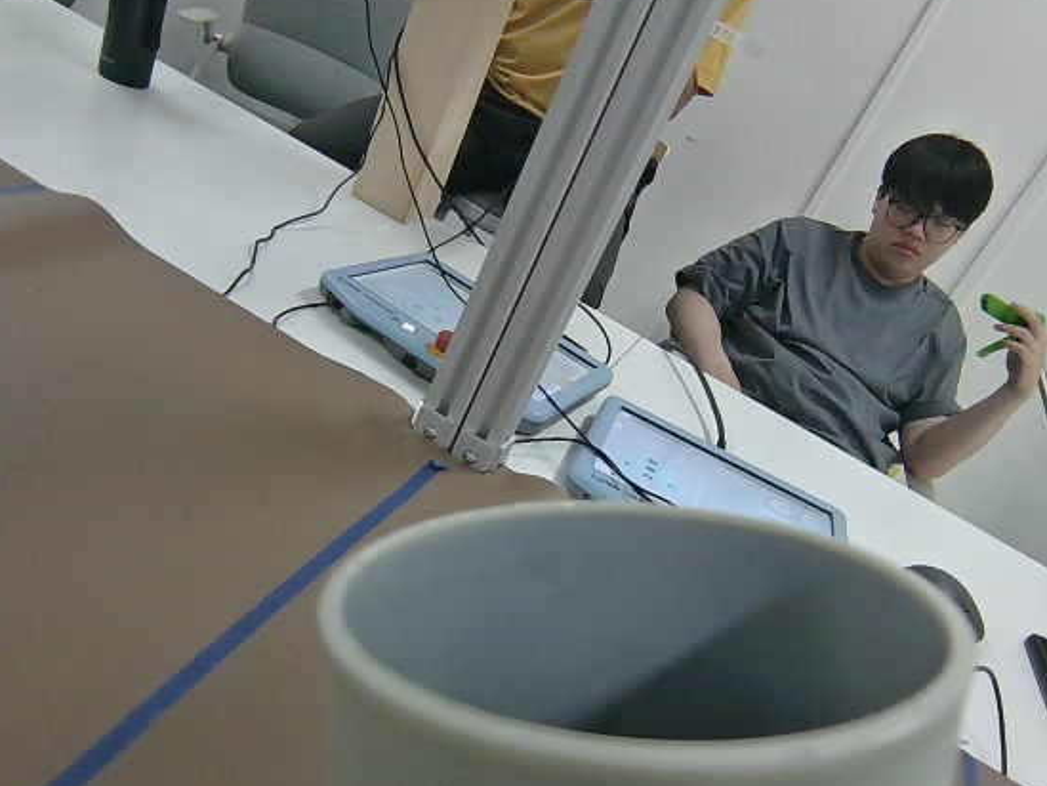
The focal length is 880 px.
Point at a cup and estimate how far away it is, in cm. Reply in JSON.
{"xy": [630, 703], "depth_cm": 16.1}
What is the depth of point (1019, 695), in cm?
88.7
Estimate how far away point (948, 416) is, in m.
1.70
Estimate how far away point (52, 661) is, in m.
0.37
